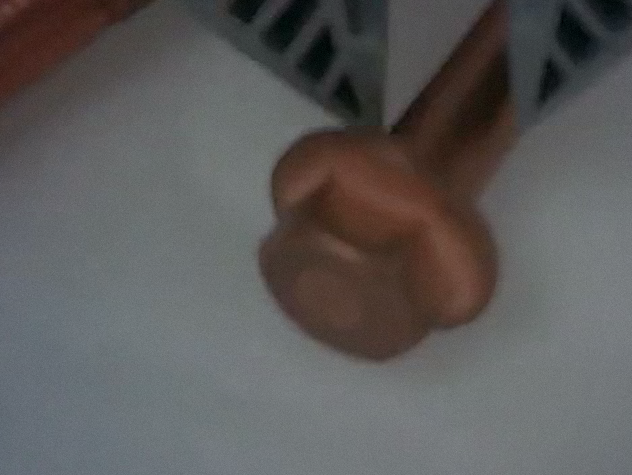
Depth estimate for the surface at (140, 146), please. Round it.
12 centimeters

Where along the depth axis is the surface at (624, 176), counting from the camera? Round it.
12 centimeters

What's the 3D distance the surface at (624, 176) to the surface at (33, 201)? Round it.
12 centimeters

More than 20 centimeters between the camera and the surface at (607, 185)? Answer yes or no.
No

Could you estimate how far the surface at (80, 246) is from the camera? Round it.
13 centimeters

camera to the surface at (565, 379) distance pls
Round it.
14 centimeters

